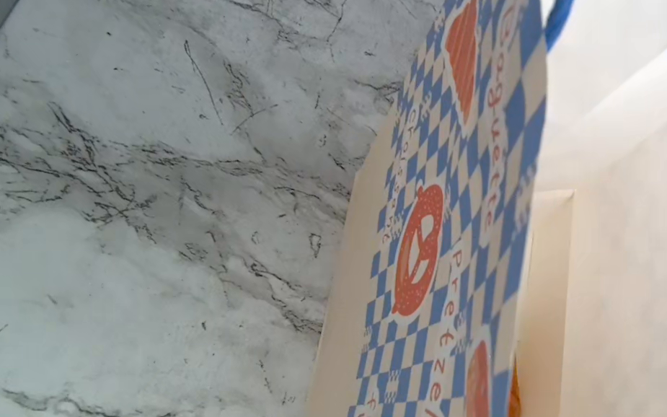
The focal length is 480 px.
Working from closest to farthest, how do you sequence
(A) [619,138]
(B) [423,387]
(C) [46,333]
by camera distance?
(B) [423,387]
(A) [619,138]
(C) [46,333]

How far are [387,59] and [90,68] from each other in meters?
0.196

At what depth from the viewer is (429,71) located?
16.9 centimetres

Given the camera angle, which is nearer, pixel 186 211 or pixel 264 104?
pixel 186 211

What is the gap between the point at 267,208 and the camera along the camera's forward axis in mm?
353

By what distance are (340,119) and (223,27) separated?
0.096 meters

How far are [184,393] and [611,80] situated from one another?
28.0 cm

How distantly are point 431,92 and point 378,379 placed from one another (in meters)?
0.091

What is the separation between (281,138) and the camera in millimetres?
372

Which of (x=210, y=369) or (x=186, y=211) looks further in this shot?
(x=186, y=211)

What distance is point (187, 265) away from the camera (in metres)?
0.334

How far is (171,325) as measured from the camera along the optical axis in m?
0.321

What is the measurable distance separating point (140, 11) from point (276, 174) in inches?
5.13

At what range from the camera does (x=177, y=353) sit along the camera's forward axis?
12.42 inches

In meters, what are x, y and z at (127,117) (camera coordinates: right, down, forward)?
(-0.120, -0.049, 0.361)

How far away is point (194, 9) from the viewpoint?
1.296 feet

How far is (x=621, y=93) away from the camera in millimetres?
198

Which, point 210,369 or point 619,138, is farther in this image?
point 210,369

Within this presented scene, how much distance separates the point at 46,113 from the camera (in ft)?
1.165

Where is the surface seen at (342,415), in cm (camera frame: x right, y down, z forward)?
(0.4, 8.0, 19.9)

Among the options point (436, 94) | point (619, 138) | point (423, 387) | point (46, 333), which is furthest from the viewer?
point (46, 333)

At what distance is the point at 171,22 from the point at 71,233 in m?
0.149

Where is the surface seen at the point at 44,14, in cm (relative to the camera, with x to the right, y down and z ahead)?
(-16.5, -10.6, 37.7)
